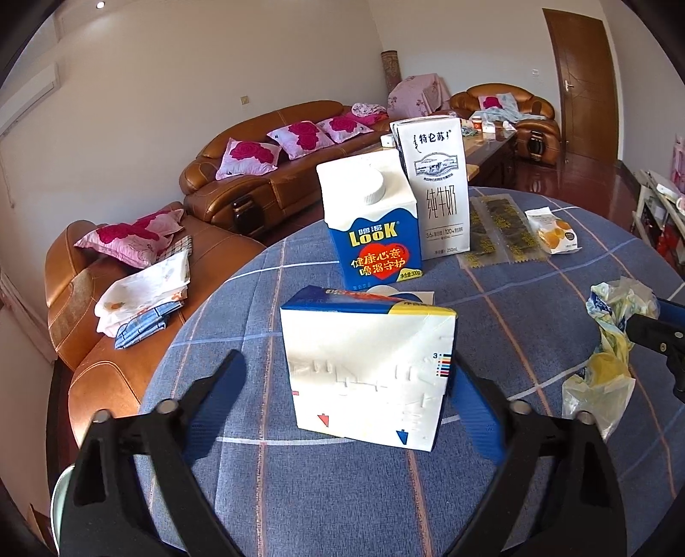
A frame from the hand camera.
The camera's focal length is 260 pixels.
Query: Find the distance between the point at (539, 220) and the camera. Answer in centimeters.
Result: 22.4 cm
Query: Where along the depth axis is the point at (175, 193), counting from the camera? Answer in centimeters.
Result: 196.7 cm
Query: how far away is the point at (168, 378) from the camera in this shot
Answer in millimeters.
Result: 189 mm
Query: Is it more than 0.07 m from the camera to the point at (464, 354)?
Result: yes
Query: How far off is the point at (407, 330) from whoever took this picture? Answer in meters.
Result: 0.094 m
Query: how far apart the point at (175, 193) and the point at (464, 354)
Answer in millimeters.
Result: 2567 mm
